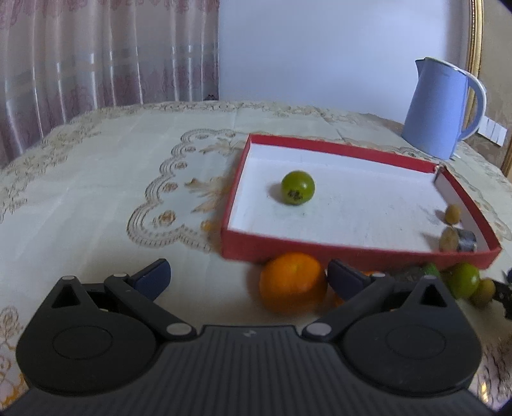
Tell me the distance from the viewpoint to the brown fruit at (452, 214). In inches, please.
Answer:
The range from the camera to the brown fruit at (452, 214) is 8.6 in.
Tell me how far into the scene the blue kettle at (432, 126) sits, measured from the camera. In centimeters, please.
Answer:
The camera is separated from the blue kettle at (432, 126) by 40.2 cm.
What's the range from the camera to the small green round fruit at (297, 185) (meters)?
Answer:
The range from the camera to the small green round fruit at (297, 185) is 0.225 m.
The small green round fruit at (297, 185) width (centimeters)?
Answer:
The real width of the small green round fruit at (297, 185) is roughly 3.3 cm.
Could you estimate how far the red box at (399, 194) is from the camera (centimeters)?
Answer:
The camera is separated from the red box at (399, 194) by 27.3 cm.
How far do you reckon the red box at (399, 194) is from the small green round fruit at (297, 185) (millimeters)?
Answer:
The real-world distance between the red box at (399, 194) and the small green round fruit at (297, 185) is approximately 160 mm.
